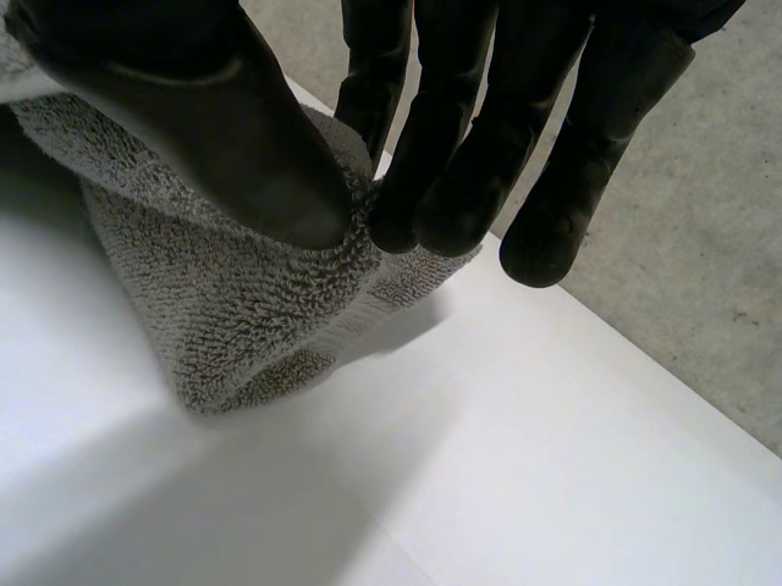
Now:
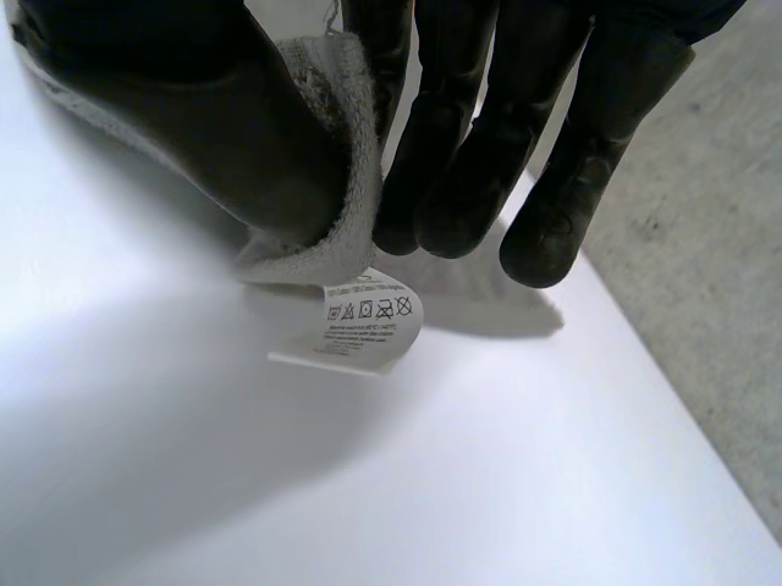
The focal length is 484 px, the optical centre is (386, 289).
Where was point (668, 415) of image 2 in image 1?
[650, 371]
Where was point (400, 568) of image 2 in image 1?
[583, 518]
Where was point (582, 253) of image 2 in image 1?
hidden
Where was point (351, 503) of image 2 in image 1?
[538, 487]
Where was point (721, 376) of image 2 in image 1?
[672, 329]
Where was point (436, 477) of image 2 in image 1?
[565, 457]
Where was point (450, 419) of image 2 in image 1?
[548, 417]
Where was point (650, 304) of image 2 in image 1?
[603, 292]
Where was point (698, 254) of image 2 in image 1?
[624, 245]
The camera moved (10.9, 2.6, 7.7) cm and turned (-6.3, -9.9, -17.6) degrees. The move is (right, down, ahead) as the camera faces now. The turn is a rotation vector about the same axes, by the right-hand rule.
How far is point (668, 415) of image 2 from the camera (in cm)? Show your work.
Same point in image 1: (650, 371)
Lens distortion: small
Without the rotation = (650, 371) rotated by (6.3, 9.9, 17.6) degrees = (727, 420)
Disparity in x = 727 − 668 = 59 px
Pixels from centre = 727 − 386 = 341 px
Depth = (focal length × move right − pixels from centre × move ahead) / disparity = (484 × 10.9 − 341 × 7.7) / 59 = (5275.6 − 2625.7) / 59 = 2649.9 / 59 = 44.9 cm
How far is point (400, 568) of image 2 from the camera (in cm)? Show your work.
Same point in image 1: (583, 518)
Lens distortion: small
Without the rotation = (583, 518) rotated by (6.3, 9.9, 17.6) degrees = (598, 532)
Disparity in x = 598 − 400 = 198 px
Pixels from centre = 598 − 386 = 212 px
Depth = (focal length × move right − pixels from centre × move ahead) / disparity = (484 × 10.9 − 212 × 7.7) / 198 = (5275.6 − 1632.4) / 198 = 3643.2 / 198 = 18.4 cm
